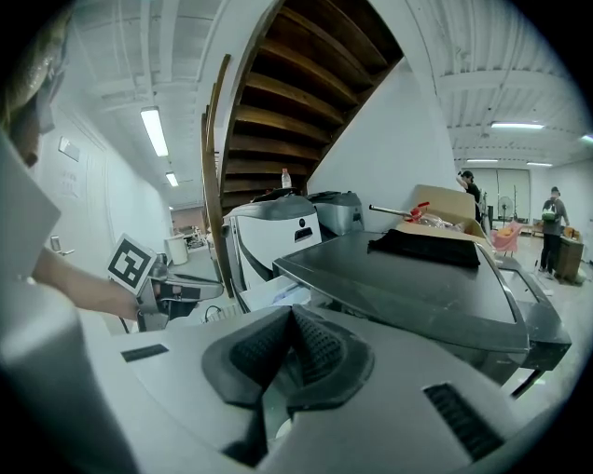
| the surface at <238, 126> observed depth (cm) | 93.5 |
| depth difference (the surface at <247, 159> farther than the surface at <277, 213>) (cm) | 62.8 |
| the surface at <414, 283> observed depth (cm) | 22.4 |
| depth to the surface at <197, 141> (cm) | 199.6 |
| the surface at <238, 126> to the surface at <392, 267> straight line (cm) | 137.9 |
| depth of the surface at <392, 267> (cm) | 30.4 |
| the surface at <414, 283> distance from the surface at <277, 213> (cm) | 64.0 |
| the surface at <202, 148> camera depth (cm) | 122.9 |
